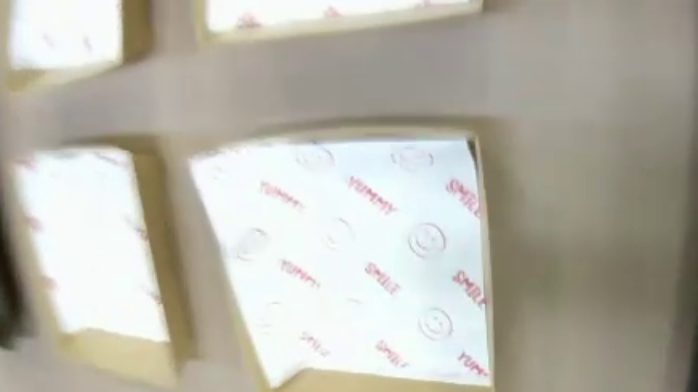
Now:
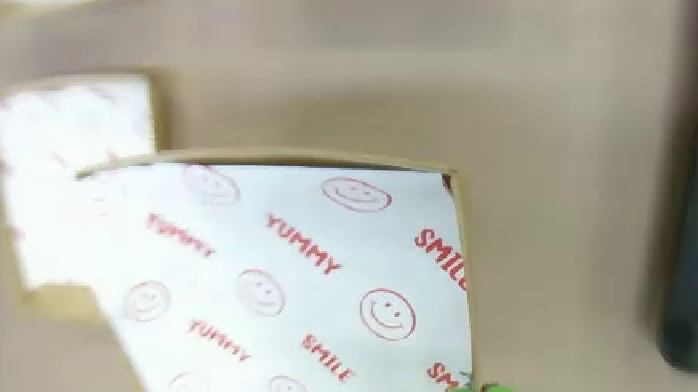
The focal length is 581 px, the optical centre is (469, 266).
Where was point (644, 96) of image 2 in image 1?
[659, 162]
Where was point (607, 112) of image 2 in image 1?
[612, 183]
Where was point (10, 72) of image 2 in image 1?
[34, 136]
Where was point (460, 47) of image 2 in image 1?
[429, 110]
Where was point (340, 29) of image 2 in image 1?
[303, 96]
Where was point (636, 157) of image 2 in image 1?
[652, 238]
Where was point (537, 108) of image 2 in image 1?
[524, 179]
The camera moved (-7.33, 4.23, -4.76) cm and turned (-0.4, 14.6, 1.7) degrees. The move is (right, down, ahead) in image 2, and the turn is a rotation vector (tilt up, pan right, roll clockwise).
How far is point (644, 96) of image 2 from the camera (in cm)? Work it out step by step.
Same point in image 1: (659, 162)
Lens distortion: too large to triangulate
Estimated depth ≈ 28.1 cm
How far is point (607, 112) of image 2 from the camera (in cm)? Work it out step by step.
Same point in image 1: (612, 183)
Lens distortion: small
Without the rotation = (612, 183) rotated by (0.4, -14.6, -1.7) degrees = (459, 179)
Shift in x = 459 - 607 = -148 px
Pixels from centre = 459 - 469 = -10 px
Depth = (focal length * move right - pixels from centre * move ahead) / shift = (581 * (-7.33) - (-10) * (-4.76)) / (-148) = (-4258.73 - 47.6) / (-148) = -4306.33 / (-148) = 29.1 cm
